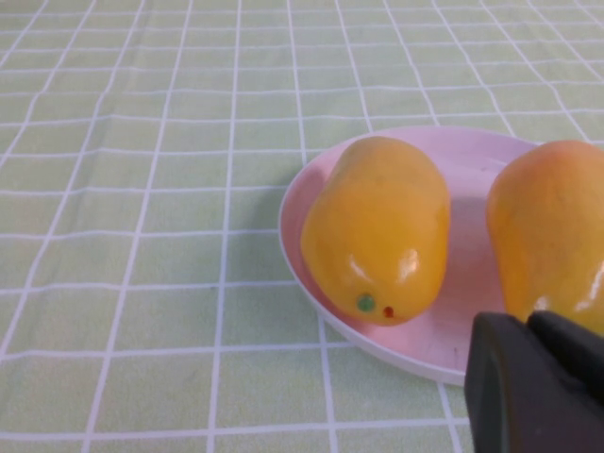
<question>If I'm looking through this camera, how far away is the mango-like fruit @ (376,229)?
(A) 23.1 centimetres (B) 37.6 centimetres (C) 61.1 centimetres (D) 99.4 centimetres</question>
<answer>(A)</answer>
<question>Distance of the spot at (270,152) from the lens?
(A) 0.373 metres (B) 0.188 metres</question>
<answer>(A)</answer>
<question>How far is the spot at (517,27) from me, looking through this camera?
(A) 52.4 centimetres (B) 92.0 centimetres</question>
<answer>(A)</answer>
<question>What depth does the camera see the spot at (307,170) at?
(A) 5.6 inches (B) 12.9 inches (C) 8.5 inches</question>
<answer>(B)</answer>
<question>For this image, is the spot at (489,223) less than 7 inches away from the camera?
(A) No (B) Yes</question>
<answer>(A)</answer>
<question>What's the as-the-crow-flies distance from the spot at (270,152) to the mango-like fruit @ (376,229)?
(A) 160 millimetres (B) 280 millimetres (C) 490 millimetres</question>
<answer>(A)</answer>
